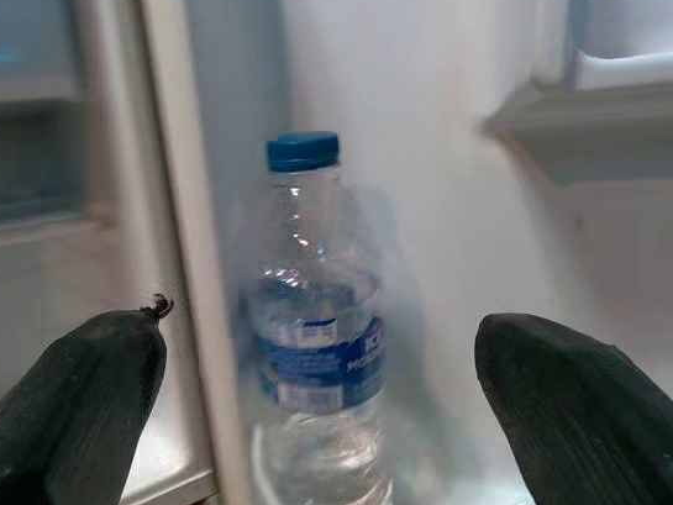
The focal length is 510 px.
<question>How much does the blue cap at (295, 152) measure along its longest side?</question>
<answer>About 2.8 cm.</answer>
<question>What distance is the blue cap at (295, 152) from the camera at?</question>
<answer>About 19.0 cm.</answer>
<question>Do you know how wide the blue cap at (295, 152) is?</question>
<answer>About 1.4 cm.</answer>
